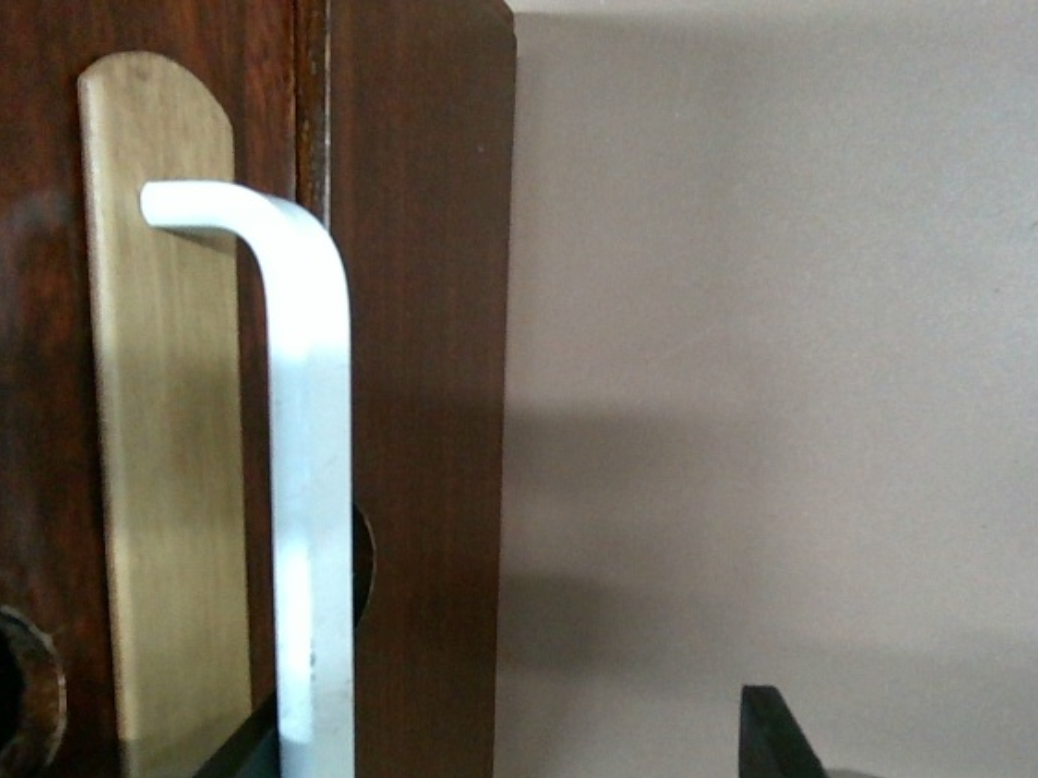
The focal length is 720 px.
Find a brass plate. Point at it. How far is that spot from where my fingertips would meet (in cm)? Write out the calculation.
Where the fingertips would meet: pixel (529, 722), depth ≈ 16.4 cm
Brass plate: pixel (154, 370), depth ≈ 12.3 cm
Forward = object depth - fingertip depth = 12.3 - 16.4 = -4.1 cm
Right of the fingertips ≈ -6.2 cm
Down from the fingertips ≈ -7.6 cm
Total distance = sqrt(forward^2 + right^2 + down^2) = sqrt((-4.1)^2 + (-6.2)^2 + (-7.6)^2) = 10.6 cm
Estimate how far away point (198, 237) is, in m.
0.128
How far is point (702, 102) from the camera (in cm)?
23.4
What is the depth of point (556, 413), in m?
0.265
